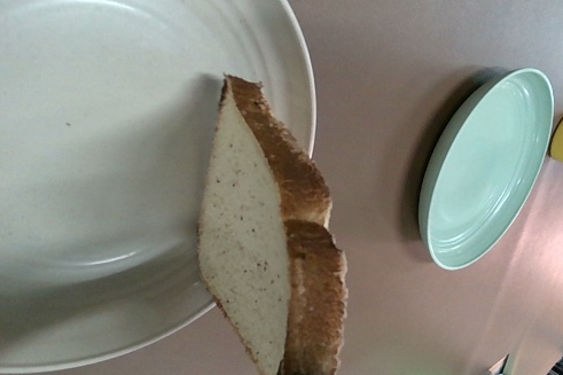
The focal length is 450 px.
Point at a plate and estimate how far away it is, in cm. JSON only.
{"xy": [484, 166], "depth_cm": 44.0}
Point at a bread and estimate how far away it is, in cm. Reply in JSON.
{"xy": [272, 264], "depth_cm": 15.8}
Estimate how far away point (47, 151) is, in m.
0.17
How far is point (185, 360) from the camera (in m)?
0.28
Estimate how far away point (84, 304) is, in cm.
21.0
